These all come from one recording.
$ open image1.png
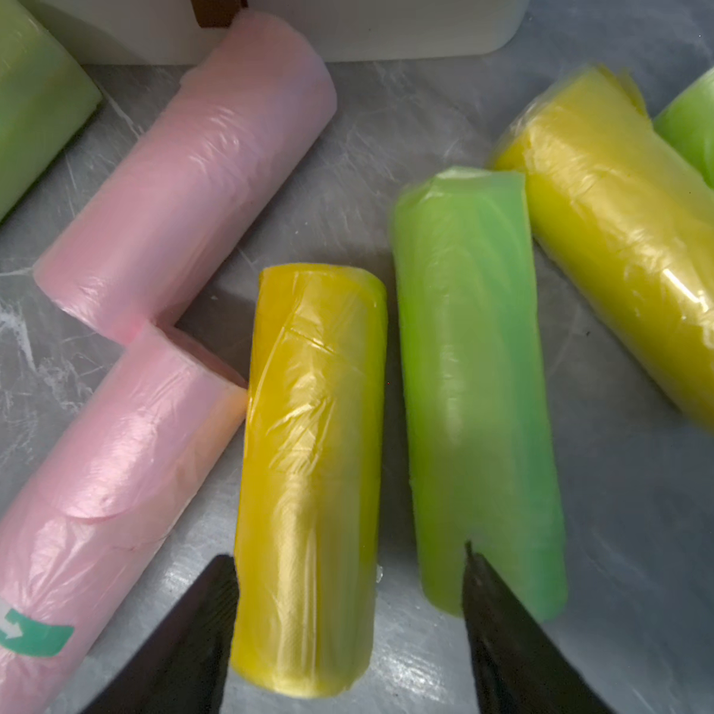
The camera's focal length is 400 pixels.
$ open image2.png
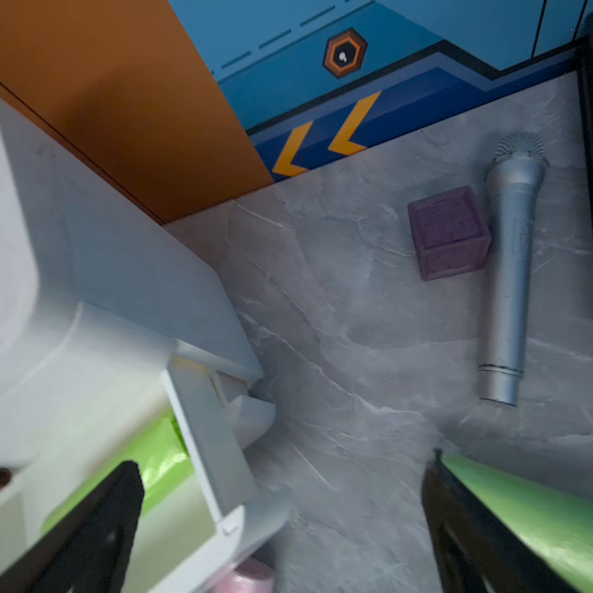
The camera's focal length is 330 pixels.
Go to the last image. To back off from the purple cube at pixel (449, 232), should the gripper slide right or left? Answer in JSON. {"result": "left"}
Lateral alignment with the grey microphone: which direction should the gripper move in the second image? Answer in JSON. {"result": "right"}
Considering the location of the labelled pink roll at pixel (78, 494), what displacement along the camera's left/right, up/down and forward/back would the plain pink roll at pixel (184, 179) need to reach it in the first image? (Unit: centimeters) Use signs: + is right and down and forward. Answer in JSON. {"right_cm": -2.6, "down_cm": 10.0, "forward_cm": -1.8}
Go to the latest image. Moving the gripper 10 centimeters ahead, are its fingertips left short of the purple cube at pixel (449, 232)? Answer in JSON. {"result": true}
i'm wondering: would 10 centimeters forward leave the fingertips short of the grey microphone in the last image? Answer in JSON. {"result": true}
